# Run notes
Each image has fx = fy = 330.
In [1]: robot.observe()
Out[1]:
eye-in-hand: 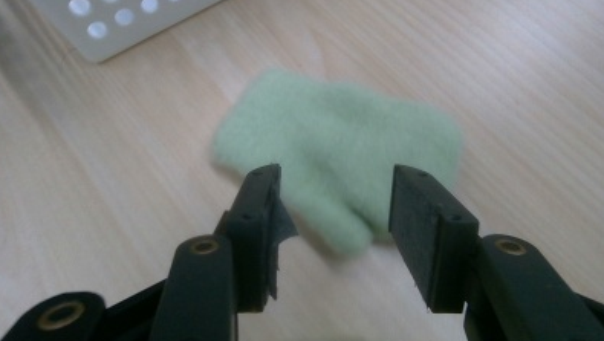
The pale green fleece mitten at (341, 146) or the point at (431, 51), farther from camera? the point at (431, 51)
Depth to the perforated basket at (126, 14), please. Its depth is about 17.2 centimetres.
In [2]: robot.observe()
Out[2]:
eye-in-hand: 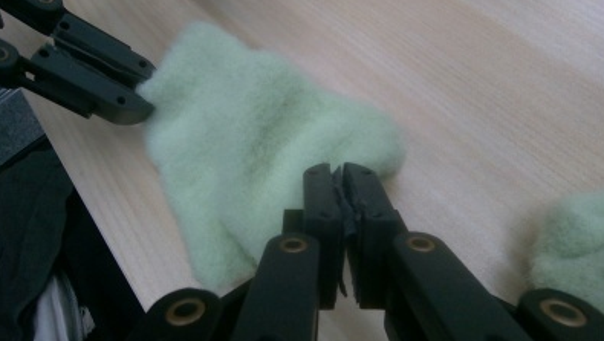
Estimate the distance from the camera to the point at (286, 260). It's about 6.2 centimetres away.
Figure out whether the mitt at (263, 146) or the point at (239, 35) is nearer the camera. The mitt at (263, 146) is closest.
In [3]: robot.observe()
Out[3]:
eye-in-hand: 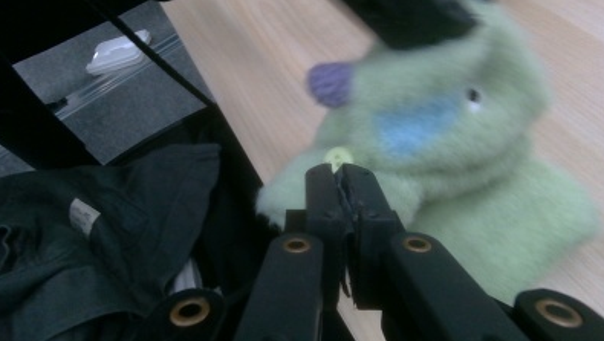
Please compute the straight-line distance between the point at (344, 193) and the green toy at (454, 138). Best guess: 5.2 centimetres.
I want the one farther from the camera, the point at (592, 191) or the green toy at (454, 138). I think the point at (592, 191).
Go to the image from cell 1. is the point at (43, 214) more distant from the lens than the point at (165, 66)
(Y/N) N
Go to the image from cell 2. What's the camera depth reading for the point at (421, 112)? I'd say 13.6 centimetres.
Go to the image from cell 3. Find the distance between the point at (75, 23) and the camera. The point at (75, 23) sits about 130.3 centimetres away.
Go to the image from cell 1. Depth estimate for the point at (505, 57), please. Maybe 19.9 centimetres.
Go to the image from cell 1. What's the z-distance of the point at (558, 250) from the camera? Its depth is about 16.0 centimetres.
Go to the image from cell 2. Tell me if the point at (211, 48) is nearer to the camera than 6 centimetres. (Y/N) N
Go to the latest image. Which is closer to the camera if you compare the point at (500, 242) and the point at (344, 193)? Going with the point at (344, 193).
